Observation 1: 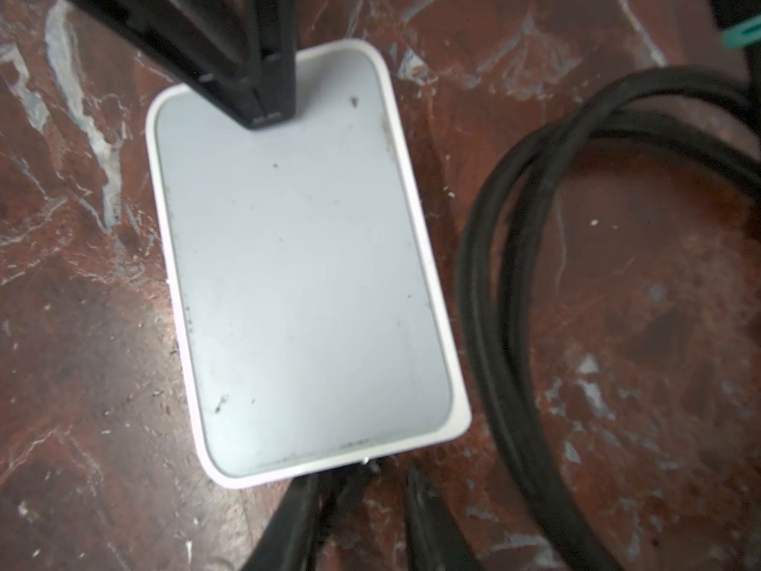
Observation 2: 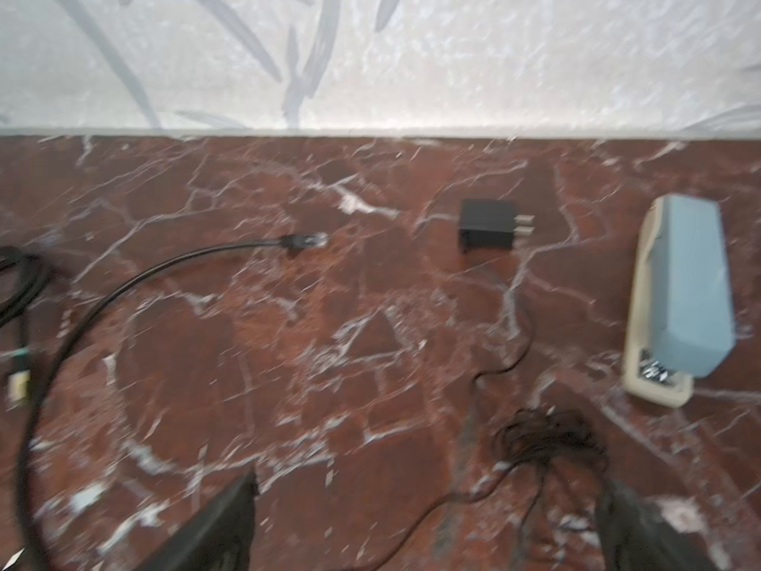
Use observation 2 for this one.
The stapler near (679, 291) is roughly seven centimetres across.
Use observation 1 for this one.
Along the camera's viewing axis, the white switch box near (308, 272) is nine centimetres out.
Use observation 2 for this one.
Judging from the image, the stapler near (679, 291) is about fourteen centimetres long.
